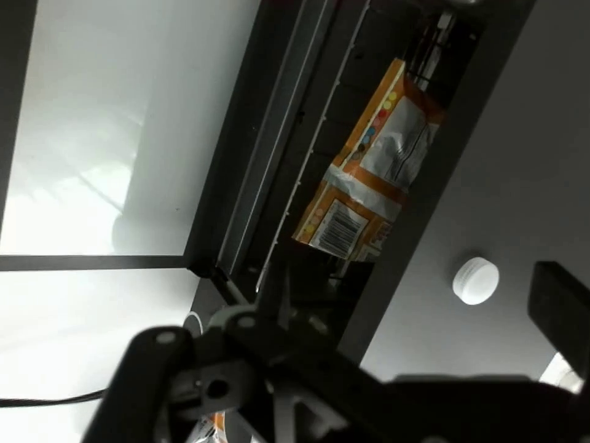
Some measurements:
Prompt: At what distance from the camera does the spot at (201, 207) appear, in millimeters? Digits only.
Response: 352

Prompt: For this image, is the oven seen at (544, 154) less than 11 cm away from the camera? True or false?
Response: False.

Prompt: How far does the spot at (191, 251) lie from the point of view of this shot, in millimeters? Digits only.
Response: 365

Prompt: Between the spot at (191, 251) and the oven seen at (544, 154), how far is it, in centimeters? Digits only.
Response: 26.0

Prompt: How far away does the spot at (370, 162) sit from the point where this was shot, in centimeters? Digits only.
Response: 29.8

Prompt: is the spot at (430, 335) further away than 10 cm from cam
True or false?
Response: True.

